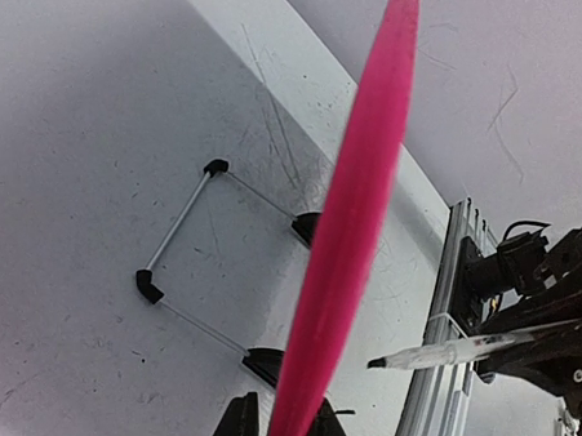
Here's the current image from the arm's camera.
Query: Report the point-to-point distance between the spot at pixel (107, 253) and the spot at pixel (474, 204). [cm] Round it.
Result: Approx. 67cm
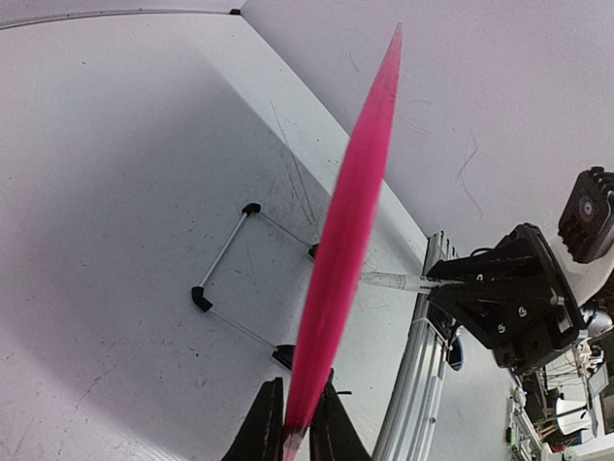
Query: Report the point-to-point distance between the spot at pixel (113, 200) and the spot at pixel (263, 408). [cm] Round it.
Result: Approx. 28cm
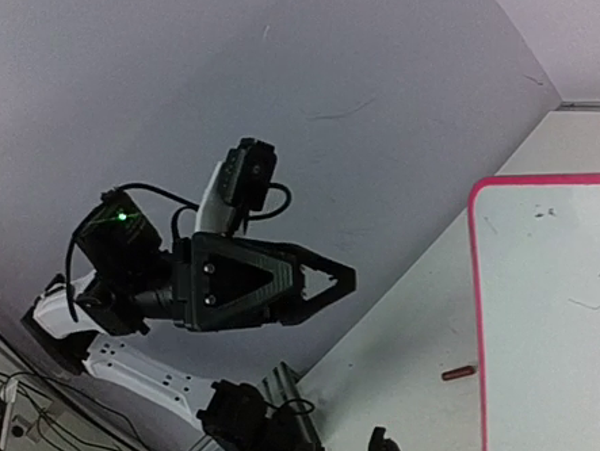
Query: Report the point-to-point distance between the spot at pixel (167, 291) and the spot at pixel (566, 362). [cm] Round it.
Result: Approx. 31cm
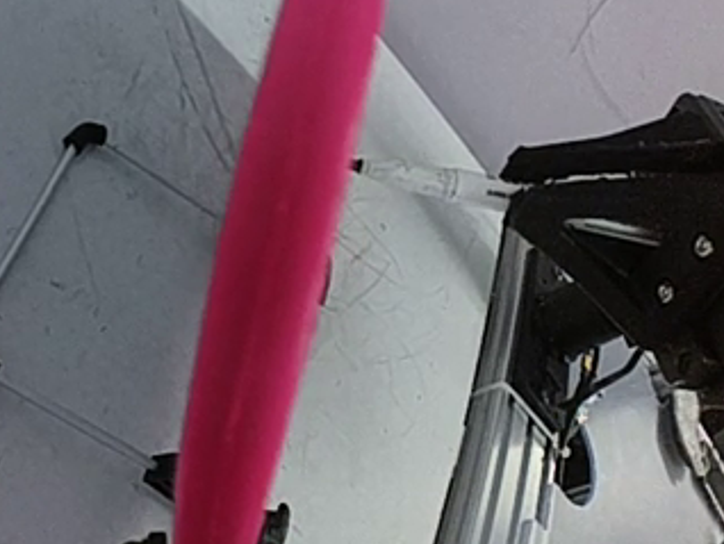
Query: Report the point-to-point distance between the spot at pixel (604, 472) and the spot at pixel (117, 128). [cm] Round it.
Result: Approx. 54cm
